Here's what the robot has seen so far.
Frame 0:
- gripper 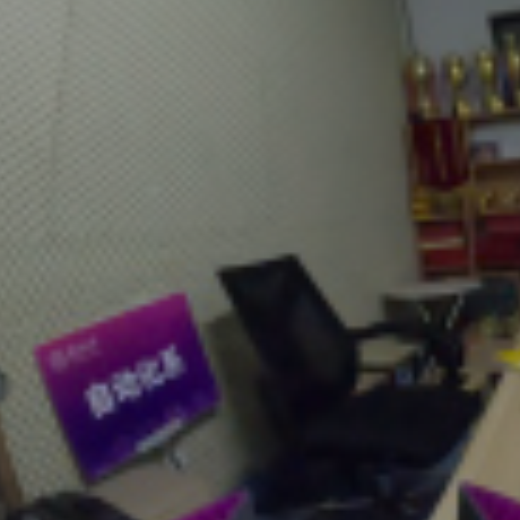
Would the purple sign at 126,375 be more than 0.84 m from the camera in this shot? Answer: Yes.
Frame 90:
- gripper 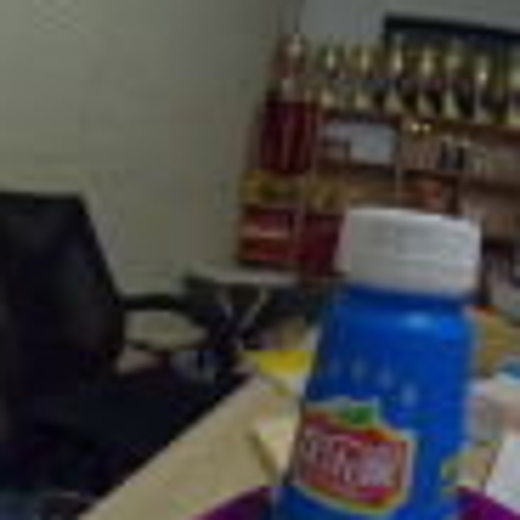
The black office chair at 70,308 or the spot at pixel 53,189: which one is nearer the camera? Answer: The black office chair at 70,308.
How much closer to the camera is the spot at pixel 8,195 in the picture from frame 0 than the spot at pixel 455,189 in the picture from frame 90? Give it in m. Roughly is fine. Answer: 2.0 m.
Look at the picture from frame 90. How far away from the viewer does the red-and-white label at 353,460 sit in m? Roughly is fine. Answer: Approx. 0.1 m.
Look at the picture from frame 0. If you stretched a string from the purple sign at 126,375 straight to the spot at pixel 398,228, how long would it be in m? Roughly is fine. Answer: Approx. 2.3 m.
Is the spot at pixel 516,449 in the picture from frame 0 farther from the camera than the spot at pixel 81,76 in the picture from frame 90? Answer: No.
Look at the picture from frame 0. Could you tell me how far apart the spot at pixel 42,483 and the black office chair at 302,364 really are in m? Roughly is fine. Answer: Approx. 0.9 m.
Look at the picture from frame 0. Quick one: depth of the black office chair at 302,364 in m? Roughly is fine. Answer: Approx. 1.6 m.
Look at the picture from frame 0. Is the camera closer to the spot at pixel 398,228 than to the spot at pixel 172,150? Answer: No.
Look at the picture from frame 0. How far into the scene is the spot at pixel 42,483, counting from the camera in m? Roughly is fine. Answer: Approx. 1.1 m.
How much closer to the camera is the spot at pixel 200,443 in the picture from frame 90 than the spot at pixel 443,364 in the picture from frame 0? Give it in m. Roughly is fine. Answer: 1.2 m.
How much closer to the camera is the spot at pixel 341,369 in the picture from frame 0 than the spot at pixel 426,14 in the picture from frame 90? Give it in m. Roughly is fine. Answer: 1.5 m.
